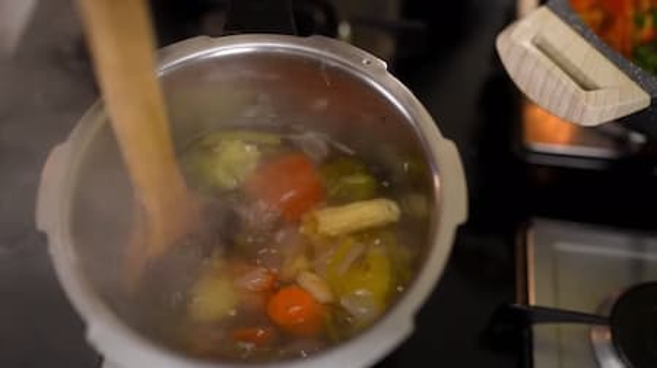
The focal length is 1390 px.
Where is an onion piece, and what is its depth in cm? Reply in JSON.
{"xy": [361, 307], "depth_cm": 70.5}
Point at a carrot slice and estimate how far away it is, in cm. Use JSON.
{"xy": [286, 186], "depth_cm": 75.2}
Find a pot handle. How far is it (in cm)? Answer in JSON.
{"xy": [567, 72], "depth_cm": 72.4}
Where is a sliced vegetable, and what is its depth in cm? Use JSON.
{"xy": [356, 216], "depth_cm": 73.1}
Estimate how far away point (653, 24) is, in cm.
83.0
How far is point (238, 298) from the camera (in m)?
0.72
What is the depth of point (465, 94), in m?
0.86
